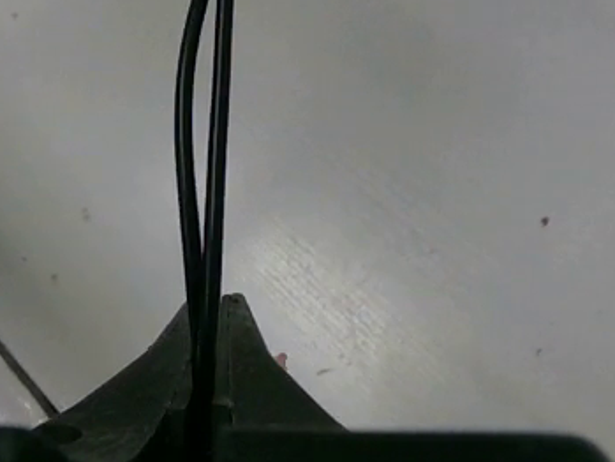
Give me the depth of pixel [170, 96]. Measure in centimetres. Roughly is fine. 41 cm
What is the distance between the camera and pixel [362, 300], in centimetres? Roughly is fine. 35 cm
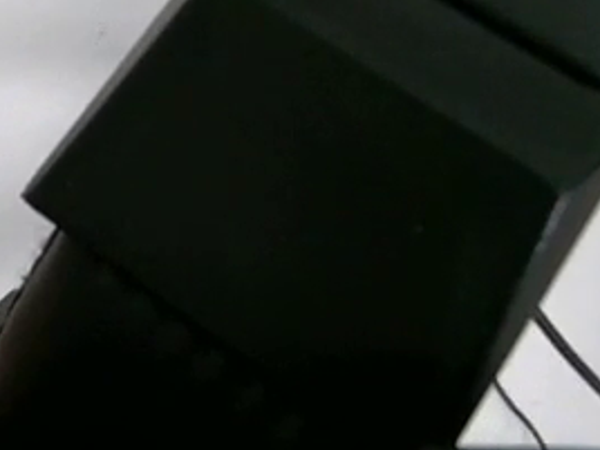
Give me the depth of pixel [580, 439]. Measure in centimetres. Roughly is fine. 66 cm
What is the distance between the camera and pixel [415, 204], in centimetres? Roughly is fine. 7 cm
